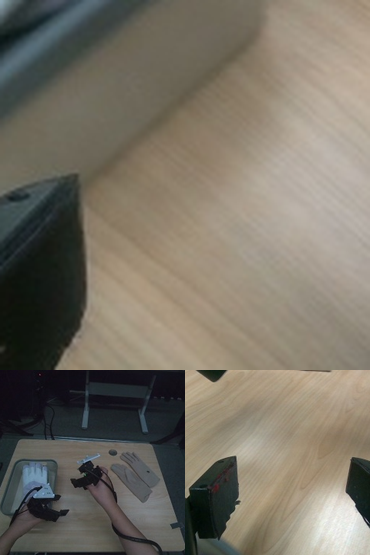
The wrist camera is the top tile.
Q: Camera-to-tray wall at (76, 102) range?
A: 20.6 cm
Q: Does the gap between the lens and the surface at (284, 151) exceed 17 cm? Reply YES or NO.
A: YES
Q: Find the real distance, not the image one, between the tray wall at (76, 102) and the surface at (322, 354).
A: 11.8 cm
